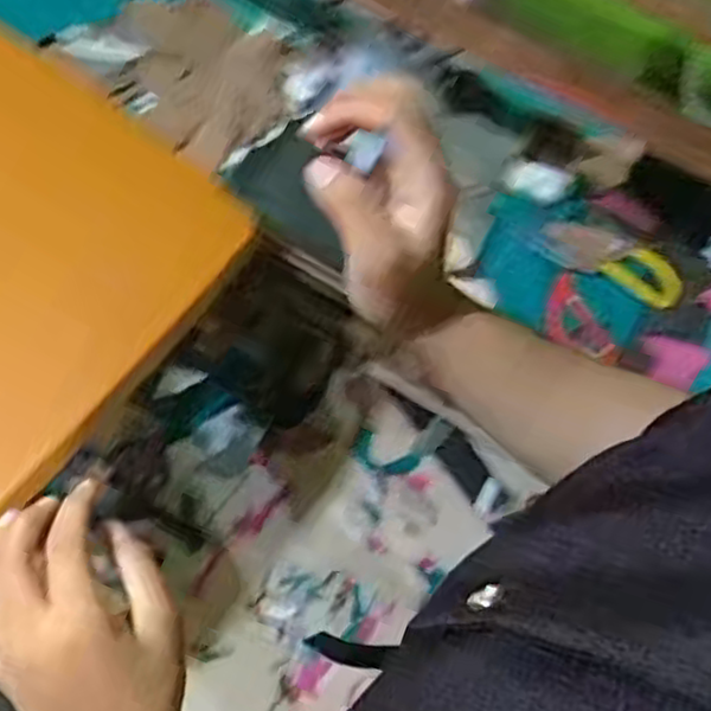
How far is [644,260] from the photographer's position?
0.916 metres

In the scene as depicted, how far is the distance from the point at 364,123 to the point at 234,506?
3.778 ft

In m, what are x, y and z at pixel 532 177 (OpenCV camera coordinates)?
(0.190, -0.191, 0.936)

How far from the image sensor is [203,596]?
4.381 feet

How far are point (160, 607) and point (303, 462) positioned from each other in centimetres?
109.4

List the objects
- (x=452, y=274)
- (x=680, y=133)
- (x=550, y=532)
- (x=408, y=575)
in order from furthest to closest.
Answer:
(x=408, y=575), (x=452, y=274), (x=680, y=133), (x=550, y=532)

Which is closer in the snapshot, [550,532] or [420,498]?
[550,532]

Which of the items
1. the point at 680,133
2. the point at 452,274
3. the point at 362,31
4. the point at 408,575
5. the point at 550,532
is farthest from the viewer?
the point at 408,575

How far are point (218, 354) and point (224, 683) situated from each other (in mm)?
564

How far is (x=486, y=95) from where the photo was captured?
0.991 meters

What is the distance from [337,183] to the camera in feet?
1.161

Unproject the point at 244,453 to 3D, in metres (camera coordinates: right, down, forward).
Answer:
(-0.197, 0.175, 1.473)

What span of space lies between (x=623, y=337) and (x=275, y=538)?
0.737 metres

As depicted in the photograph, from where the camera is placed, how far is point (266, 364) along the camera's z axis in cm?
150.5

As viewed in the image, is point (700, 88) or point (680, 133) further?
point (700, 88)

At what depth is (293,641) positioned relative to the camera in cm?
131.9

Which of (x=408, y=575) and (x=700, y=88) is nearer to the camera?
(x=700, y=88)

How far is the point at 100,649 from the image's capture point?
13.49 inches

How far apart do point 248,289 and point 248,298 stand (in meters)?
0.015

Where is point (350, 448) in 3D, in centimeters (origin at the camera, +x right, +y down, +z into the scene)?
(-1.0, 16.5, 147.6)

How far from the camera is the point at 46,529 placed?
36.1 centimetres

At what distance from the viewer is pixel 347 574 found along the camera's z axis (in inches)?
54.66

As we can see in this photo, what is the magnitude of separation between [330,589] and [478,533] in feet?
0.865
